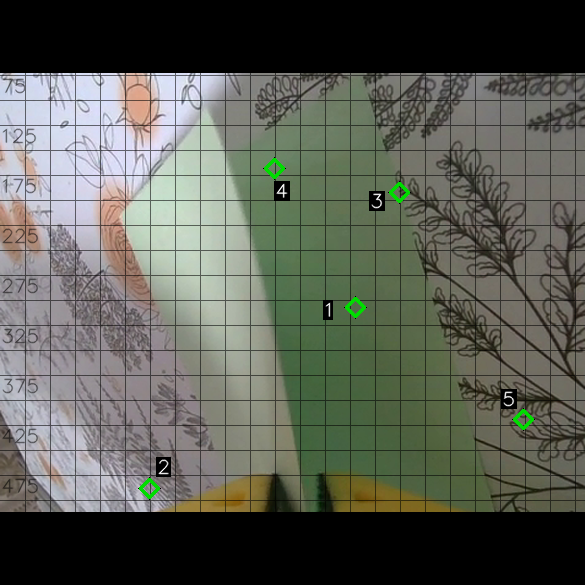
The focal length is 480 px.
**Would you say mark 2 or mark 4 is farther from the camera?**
Mark 2.

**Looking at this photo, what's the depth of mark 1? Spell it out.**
Nine centimetres.

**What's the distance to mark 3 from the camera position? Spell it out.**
Eight centimetres.

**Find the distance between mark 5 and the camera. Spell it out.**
Eight centimetres.

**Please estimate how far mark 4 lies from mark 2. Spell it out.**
Twenty-two centimetres.

